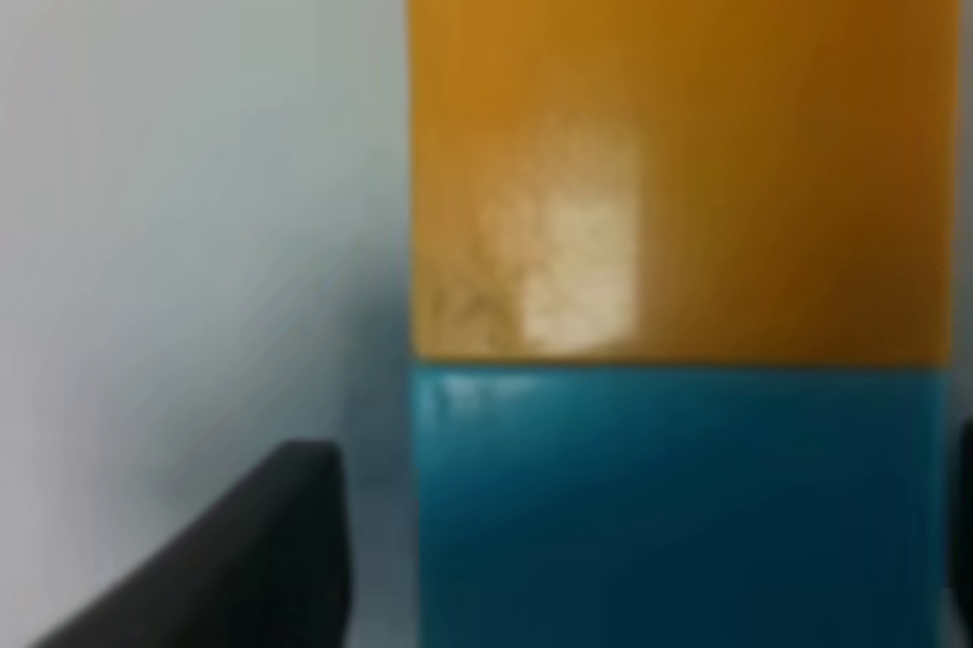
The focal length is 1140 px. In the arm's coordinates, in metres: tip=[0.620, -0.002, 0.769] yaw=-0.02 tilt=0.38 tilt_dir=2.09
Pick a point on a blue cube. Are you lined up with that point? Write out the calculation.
Blue cube: pixel (674, 487)
Going straight down, the gripper lands at: (626, 484)
Gap right in the picture: about 0.008 m
Gap up in the picture: about 0.008 m
Picture right, in the arm's axes = (cos(yaw), sin(yaw)) = (cos(-0.02), sin(-0.02)) = (1.000, -0.020)
Picture up, in the arm's axes = (-sin(yaw), cos(yaw)) = (0.020, 1.000)
Move = gap right * picture right + gap up * picture up = 0.008 * (1.000, -0.020) + 0.008 * (0.020, 1.000) = (0.008, 0.008) m
Goal = tip + move = (0.620, -0.002) + (0.008, 0.008) = (0.628, 0.006) m
Distance to move = sqrt(0.008^2 + 0.008^2) = 0.011 m
Lined up (within 0.02 m)? 0.011 < 0.02, so yes
